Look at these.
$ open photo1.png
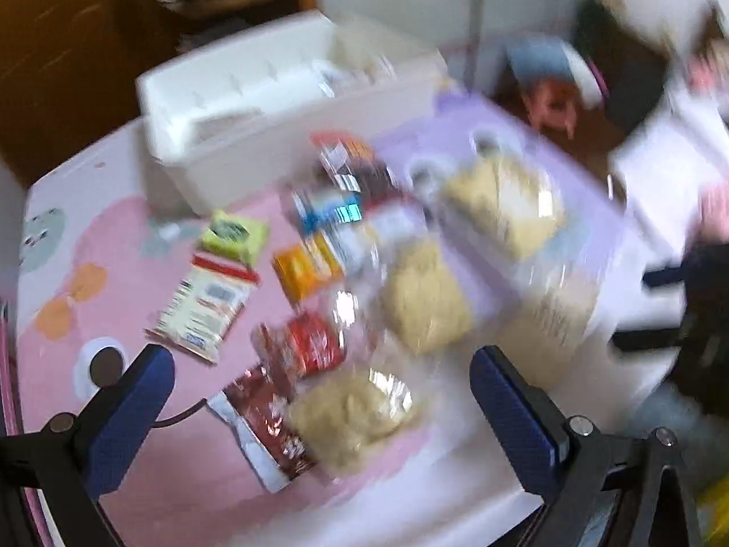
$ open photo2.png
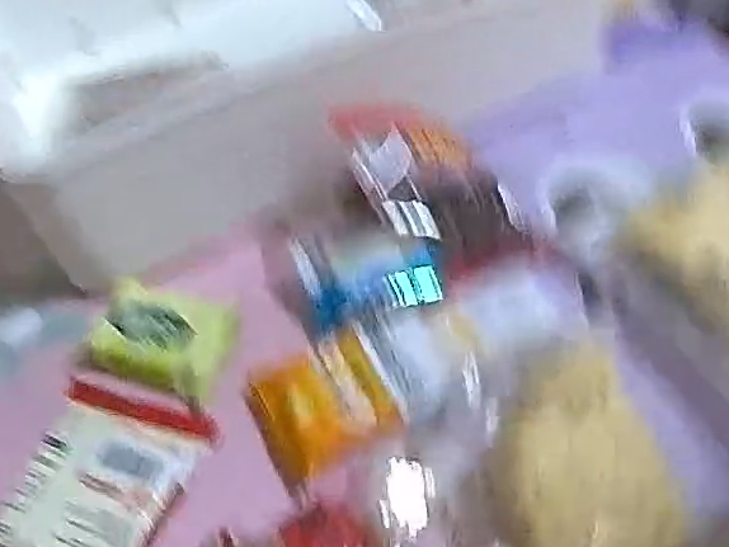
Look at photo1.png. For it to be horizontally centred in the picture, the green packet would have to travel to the right.
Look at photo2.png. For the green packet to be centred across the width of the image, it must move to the right.
